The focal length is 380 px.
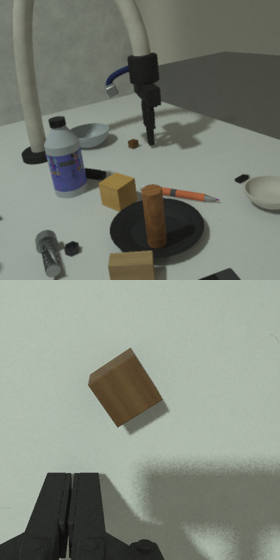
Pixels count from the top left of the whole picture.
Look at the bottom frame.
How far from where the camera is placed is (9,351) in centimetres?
13.9

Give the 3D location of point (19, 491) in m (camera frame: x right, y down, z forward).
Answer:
(-0.052, 0.031, 0.158)

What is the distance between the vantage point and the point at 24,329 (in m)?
0.137

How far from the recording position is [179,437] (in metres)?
0.156

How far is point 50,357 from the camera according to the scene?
0.462 ft

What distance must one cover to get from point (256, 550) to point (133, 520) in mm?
58

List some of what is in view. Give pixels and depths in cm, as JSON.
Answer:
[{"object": "cube", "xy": [124, 387], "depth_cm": 12.8}]

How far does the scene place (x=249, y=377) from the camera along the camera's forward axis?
0.493 ft

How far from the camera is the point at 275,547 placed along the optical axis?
0.177 metres

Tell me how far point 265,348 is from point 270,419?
29mm

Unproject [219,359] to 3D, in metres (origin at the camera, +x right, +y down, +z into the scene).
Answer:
(0.030, -0.023, 0.147)

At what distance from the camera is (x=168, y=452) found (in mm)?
158

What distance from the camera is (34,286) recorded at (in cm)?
13.2
